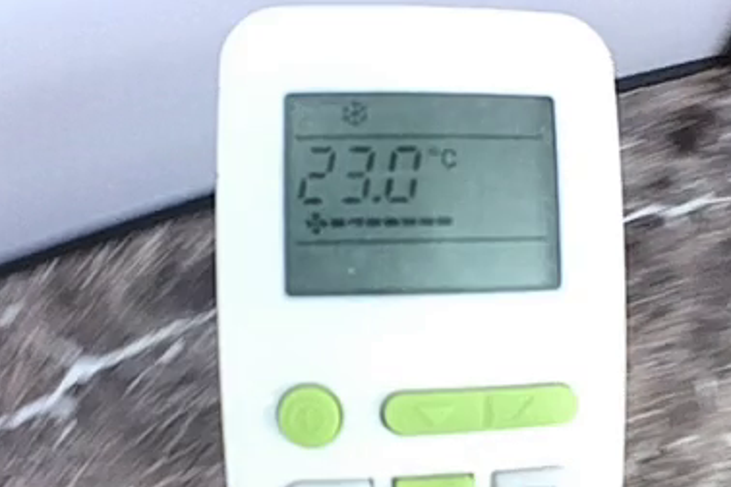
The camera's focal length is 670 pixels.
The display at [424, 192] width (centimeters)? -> ~4 cm.
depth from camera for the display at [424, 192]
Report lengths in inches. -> ~3 in.
